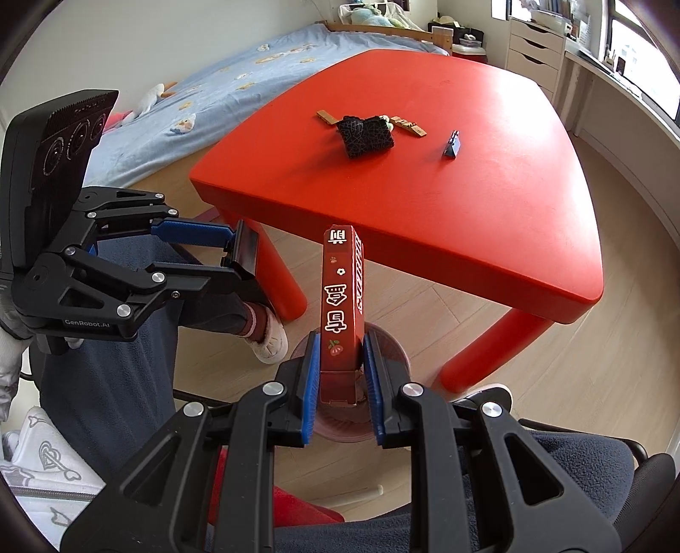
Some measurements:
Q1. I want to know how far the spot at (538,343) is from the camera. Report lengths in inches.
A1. 21.9in or so.

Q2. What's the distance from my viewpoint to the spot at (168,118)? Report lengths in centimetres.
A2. Close to 72.4cm.

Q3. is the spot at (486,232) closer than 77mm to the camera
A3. No

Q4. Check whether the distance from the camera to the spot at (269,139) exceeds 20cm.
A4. Yes

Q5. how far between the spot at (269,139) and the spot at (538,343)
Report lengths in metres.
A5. That's roughly 0.782m.

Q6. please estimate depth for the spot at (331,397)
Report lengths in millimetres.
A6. Estimated at 111mm.

